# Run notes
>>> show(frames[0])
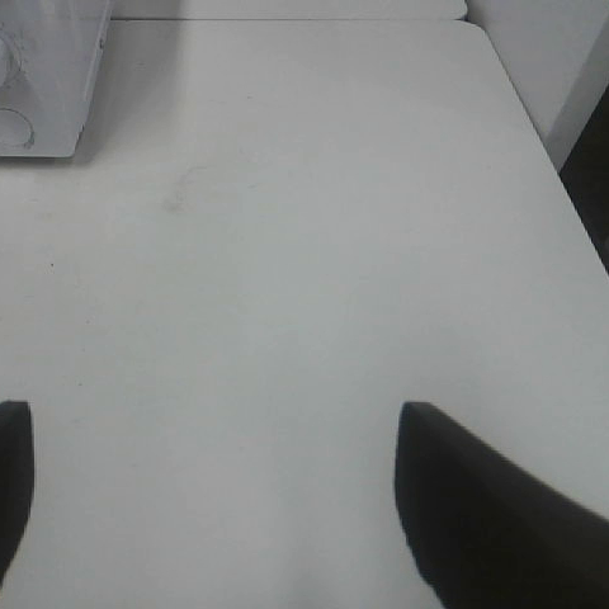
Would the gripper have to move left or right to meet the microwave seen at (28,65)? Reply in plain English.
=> The microwave seen at (28,65)? left.
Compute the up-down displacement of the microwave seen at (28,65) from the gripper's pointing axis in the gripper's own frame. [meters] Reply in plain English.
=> A correction of 0.053 m up.
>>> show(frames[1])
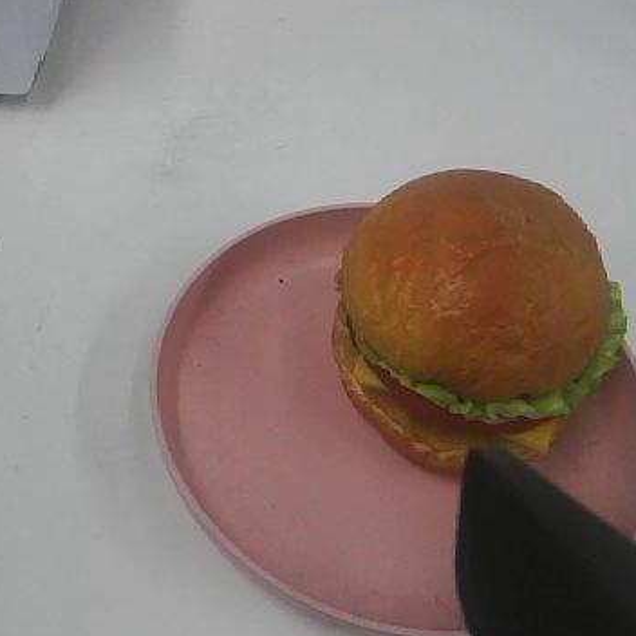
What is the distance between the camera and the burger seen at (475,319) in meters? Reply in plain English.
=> Roughly 0.314 m.
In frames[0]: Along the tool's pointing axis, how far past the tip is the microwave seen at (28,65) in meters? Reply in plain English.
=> Something like 0.376 m.
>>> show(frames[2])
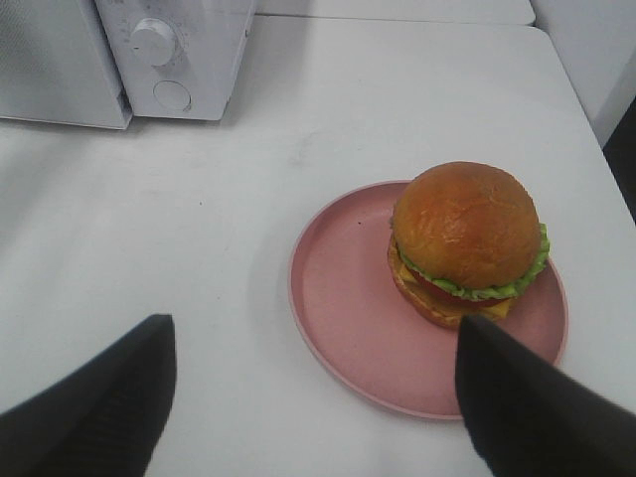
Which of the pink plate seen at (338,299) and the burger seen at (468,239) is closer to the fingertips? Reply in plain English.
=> Should be the burger.
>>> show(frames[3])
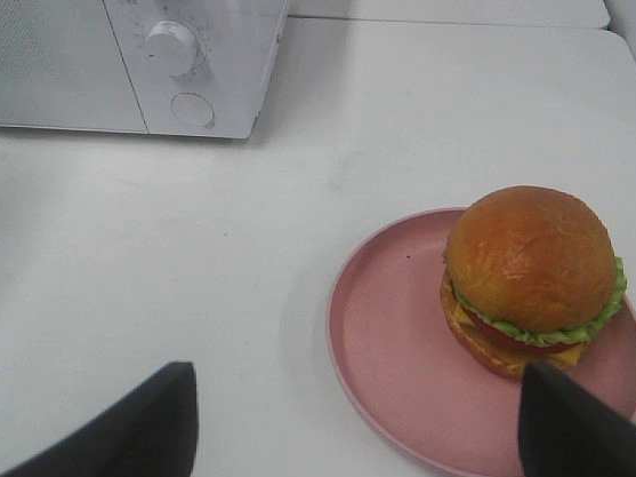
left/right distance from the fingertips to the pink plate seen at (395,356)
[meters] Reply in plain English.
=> From here, 0.028 m to the right.
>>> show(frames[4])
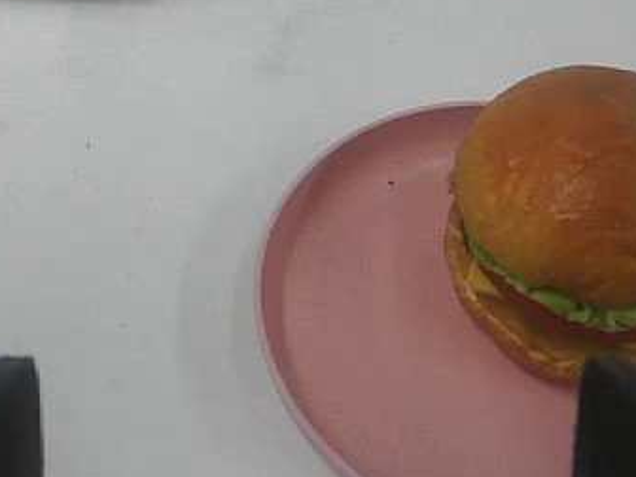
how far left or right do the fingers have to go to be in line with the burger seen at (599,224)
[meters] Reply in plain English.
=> For the burger seen at (599,224): 0.099 m to the right.
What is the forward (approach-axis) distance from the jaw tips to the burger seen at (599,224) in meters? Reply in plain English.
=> Close to 0.184 m.
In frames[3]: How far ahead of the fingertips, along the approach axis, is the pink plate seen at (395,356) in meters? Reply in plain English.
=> 0.236 m ahead.
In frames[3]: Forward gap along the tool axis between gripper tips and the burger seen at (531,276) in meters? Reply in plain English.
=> The burger seen at (531,276) is 0.185 m ahead.
